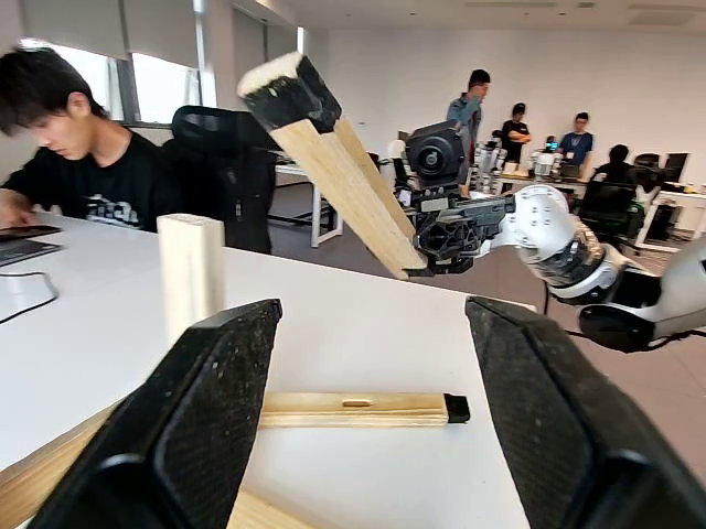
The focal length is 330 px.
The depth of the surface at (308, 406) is 0.344 metres.
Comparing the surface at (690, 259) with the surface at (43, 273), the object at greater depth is the surface at (43, 273).
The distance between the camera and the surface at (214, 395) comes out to 0.062 metres.
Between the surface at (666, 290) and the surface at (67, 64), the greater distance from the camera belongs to the surface at (67, 64).
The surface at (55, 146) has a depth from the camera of 0.793 metres.
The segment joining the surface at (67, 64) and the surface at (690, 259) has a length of 1.184 metres.
